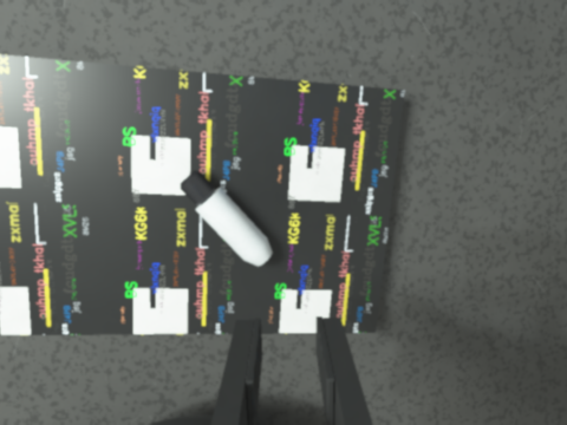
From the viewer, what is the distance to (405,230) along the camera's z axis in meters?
0.22

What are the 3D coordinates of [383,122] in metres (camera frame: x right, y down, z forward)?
(0.050, -0.046, 0.195)

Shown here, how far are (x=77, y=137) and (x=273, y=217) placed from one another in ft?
0.33

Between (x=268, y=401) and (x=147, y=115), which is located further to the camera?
(x=268, y=401)

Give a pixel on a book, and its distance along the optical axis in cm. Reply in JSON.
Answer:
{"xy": [131, 221], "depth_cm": 18.9}

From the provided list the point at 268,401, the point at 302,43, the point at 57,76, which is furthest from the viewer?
the point at 268,401

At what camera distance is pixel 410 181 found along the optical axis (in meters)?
0.22

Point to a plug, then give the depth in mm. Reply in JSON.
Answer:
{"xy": [227, 218], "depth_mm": 179}

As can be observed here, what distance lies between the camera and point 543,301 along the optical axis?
0.24 m

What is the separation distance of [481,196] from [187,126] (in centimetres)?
16.8

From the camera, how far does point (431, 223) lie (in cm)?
22.3

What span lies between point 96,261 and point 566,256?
0.27 meters

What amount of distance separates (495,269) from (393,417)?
11.3cm

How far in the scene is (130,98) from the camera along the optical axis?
7.01 inches

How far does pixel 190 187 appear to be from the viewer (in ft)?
0.58

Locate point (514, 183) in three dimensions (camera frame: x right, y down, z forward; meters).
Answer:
(0.134, -0.017, 0.225)

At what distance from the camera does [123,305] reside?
19.7 cm

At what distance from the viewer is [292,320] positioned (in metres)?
0.21
